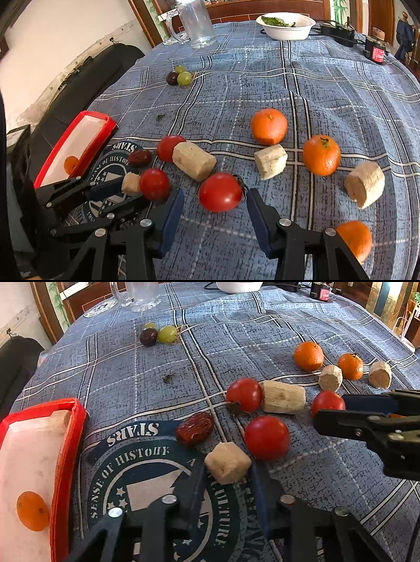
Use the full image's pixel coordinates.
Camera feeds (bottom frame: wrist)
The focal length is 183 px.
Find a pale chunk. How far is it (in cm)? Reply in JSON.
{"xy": [227, 462], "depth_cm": 10.7}
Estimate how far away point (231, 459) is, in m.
0.107
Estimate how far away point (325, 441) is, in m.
0.136
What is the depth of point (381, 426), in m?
0.068
